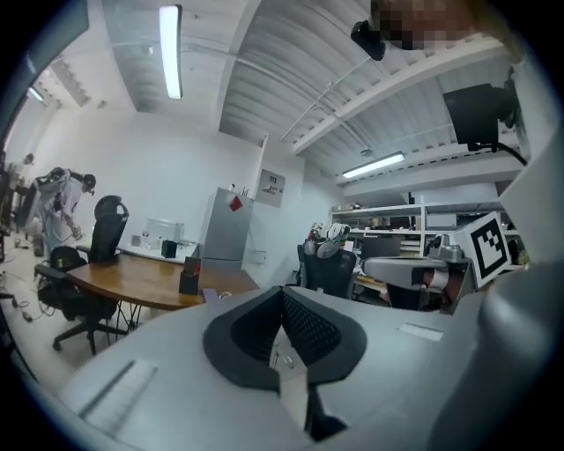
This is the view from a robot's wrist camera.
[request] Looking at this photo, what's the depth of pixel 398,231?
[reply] 1807 millimeters
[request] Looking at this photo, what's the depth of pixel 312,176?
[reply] 2994 millimeters
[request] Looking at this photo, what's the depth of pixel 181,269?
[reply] 736 millimeters
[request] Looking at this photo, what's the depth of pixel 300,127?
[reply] 2010 millimeters
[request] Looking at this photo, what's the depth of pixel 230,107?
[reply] 1681 millimeters
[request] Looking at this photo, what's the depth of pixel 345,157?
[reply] 2554 millimeters
